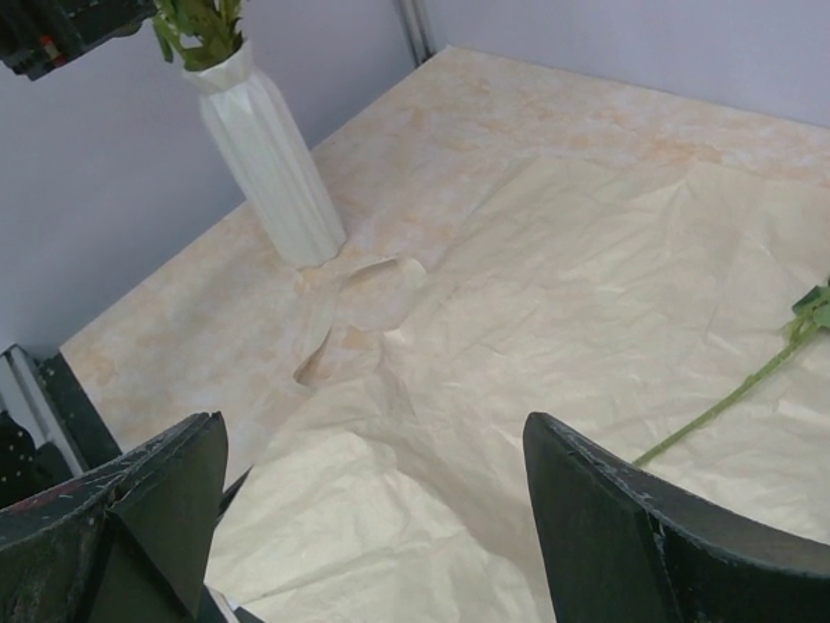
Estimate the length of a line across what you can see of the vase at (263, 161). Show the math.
Actual span ≈ 7.6 cm
Endpoints: (234, 177), (303, 142)
Span in pixels = √((303 - 234)² + (177 - 142)²) = 77 px
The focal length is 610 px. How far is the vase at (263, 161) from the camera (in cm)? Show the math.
Depth = focal length × actual span / span in pixels = 610 × 7.6 / 77 = 60.2 cm
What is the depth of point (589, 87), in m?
0.743
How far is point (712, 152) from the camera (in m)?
0.611
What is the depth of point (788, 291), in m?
0.486
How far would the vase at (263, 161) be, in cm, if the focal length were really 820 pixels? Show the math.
Depth = focal length × actual span / span in pixels = 820 × 7.6 / 77 = 80.9 cm
